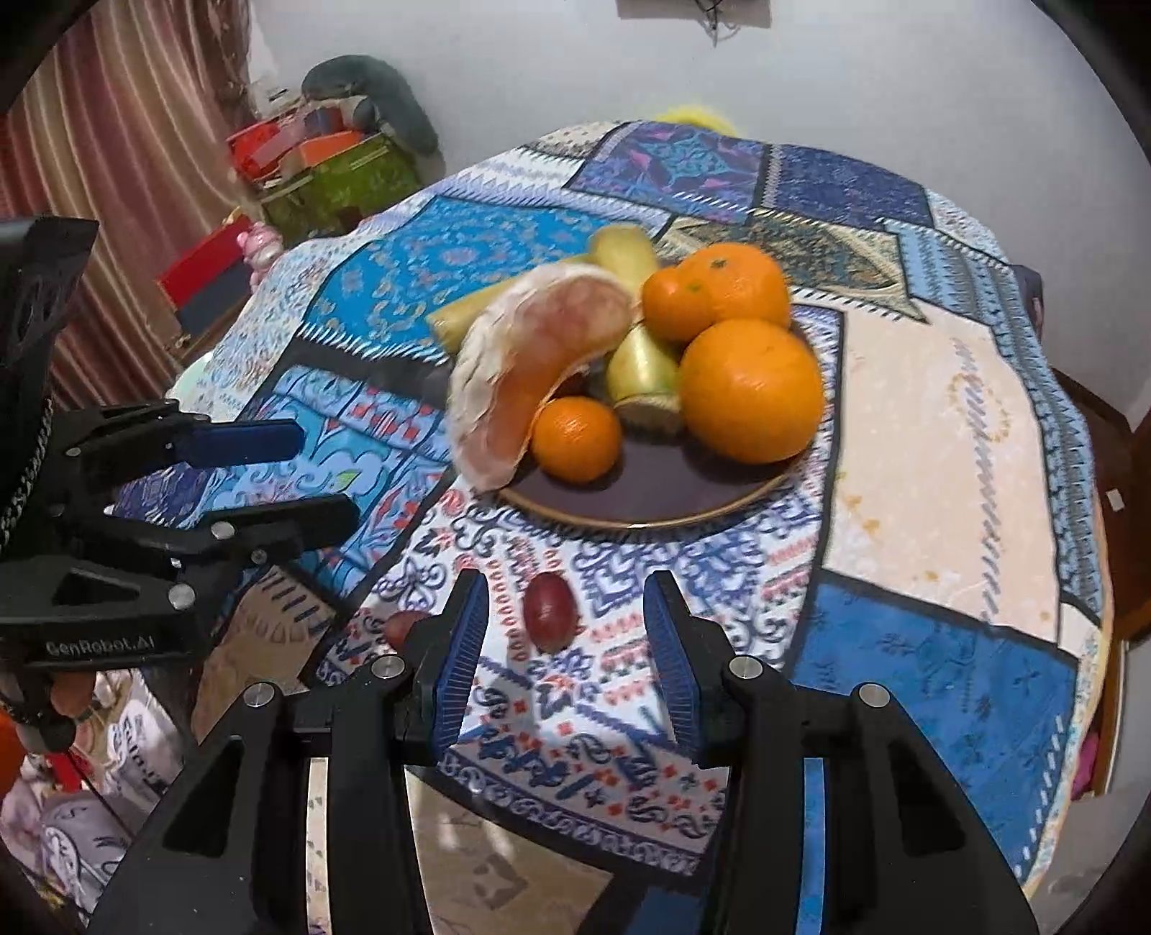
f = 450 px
Operator: If you pan a magnifier upward starting at the photo's bottom edge, which of the peeled pomelo wedge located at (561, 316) or the small red fruit located at (549, 602) does it pass over first?
Robot: the small red fruit
Operator: Does the small red fruit located at (549, 602) need a bigger clear spot on the shelf than the peeled pomelo wedge before the robot sets it down?
Robot: no
Operator: Is the peeled pomelo wedge less likely than the small red fruit located at (549, 602) to fit entirely within the robot hand?
Robot: yes
